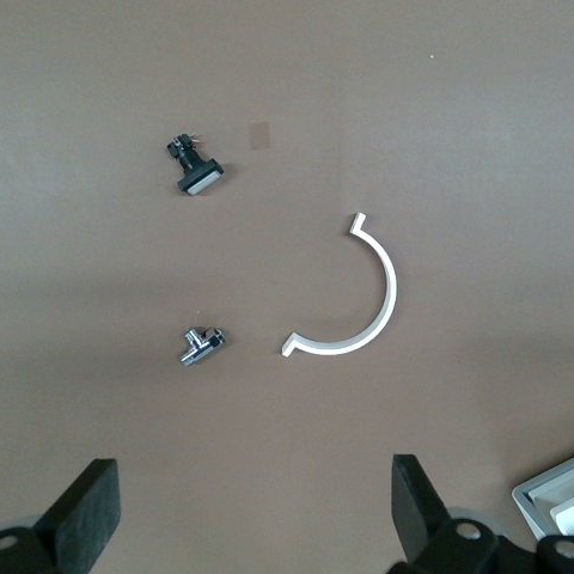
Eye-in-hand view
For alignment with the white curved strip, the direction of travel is right.
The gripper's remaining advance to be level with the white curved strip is 406 mm.
